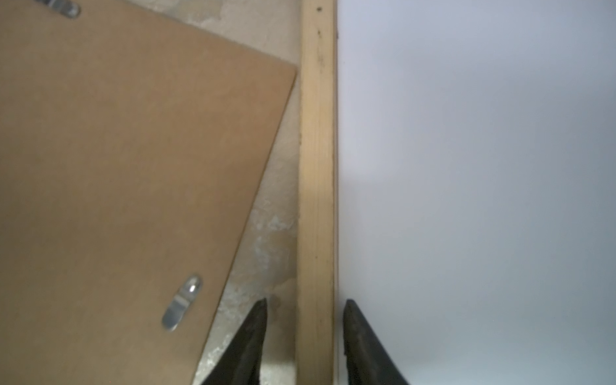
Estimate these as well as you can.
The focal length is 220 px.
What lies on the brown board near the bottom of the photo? A small metal clip
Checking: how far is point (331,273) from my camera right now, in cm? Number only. 9.1
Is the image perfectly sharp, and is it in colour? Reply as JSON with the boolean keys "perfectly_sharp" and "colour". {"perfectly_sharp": false, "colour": true}
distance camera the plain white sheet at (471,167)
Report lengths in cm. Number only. 11.5
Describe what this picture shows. Two dark gripper fingertips are on either side of a light wooden strip bordering a smooth white panel, with a brown board with metal clips to the left on a mottled surface.
